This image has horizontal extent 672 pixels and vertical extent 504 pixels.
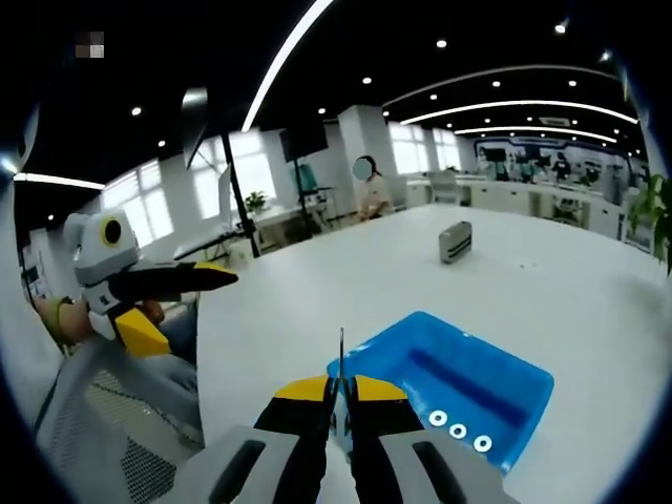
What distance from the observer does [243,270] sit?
642mm

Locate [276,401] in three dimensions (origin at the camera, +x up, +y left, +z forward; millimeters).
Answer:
(-50, 24, 72)

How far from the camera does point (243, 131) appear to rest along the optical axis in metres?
3.401

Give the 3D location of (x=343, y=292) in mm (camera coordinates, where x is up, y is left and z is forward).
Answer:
(-41, -9, 404)

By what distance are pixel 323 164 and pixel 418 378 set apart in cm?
475.3

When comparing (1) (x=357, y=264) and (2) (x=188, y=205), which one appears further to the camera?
(2) (x=188, y=205)

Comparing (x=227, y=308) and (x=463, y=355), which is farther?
(x=227, y=308)

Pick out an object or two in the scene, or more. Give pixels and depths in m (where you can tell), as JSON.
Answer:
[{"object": "container", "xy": [462, 368], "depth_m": 0.178}, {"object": "tweezers", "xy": [340, 352]}]

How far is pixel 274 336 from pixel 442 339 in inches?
9.19

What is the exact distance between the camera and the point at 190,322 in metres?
0.802

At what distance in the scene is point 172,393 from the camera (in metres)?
0.179

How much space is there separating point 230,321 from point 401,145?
223.24 inches

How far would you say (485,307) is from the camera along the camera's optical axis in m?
0.275

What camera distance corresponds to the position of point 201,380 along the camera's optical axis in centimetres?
23.4

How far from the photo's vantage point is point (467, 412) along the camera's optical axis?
0.471 feet

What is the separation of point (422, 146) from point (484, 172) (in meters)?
1.815

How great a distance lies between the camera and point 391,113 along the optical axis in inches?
166.49

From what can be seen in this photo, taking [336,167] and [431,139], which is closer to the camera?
[336,167]
